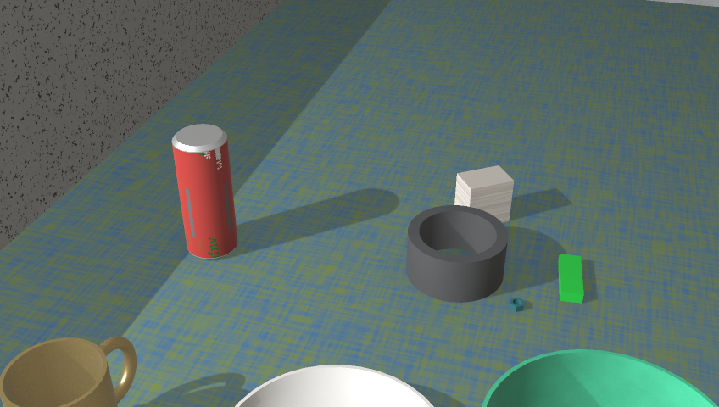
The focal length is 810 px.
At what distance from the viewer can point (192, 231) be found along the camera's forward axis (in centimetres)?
81.2

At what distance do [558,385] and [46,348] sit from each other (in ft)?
1.258

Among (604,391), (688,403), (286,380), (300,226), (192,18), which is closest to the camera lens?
(688,403)

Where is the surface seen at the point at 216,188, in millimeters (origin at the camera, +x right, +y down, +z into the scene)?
(-140, -14, 786)

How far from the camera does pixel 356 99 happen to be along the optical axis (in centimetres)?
114.8

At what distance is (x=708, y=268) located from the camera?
821mm

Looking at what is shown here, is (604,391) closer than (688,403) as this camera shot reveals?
No

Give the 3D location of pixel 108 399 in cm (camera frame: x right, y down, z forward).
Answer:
(-18.2, 14.2, 58.2)

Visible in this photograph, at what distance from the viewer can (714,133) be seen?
1.063 meters

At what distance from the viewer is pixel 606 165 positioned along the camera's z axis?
0.993m

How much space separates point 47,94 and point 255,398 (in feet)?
1.849

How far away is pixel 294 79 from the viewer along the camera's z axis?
1206mm

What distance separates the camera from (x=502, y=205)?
0.876 meters

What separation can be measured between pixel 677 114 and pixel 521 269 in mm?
443

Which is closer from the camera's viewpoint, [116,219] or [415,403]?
[415,403]

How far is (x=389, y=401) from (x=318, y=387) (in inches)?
2.33

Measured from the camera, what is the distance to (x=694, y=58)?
1271 mm

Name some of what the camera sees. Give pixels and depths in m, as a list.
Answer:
- can (205,190): 0.782 m
- block (486,191): 0.857 m
- mug (67,374): 0.622 m
